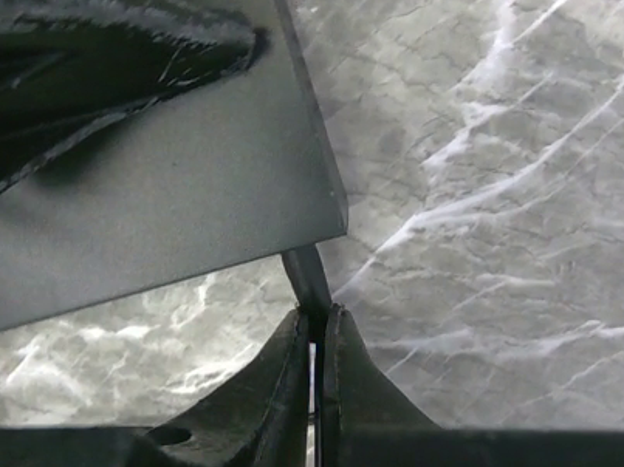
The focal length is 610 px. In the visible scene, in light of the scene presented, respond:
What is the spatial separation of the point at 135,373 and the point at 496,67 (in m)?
0.12

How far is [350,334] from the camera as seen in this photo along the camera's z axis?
0.398 feet

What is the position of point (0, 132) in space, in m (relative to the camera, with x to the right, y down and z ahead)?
(-0.047, -0.015, 0.094)

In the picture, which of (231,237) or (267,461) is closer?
(267,461)

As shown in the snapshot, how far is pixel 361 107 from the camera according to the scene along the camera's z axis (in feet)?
0.46

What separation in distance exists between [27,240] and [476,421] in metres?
0.12

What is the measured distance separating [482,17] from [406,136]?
0.03m

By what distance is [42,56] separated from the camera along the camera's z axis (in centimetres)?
7.8

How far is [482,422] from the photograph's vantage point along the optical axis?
162 millimetres

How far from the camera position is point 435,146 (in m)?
0.14

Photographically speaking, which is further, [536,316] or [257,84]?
[536,316]

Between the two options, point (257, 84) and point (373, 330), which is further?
point (373, 330)

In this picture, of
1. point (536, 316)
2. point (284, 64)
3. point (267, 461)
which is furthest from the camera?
point (536, 316)

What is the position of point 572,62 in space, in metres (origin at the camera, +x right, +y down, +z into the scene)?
(0.059, -0.039, 0.135)

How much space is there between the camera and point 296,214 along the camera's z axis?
124 mm

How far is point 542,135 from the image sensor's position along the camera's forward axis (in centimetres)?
14.0

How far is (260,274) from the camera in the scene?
0.15 meters

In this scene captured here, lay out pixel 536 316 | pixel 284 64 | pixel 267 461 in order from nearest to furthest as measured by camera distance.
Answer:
pixel 267 461 < pixel 284 64 < pixel 536 316

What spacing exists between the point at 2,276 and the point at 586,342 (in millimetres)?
141

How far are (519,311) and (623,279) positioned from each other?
2.7cm

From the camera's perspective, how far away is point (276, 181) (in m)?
0.12

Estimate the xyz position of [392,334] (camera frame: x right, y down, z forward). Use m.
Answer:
(0.021, 0.026, 0.156)

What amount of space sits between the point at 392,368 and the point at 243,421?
3.39 inches
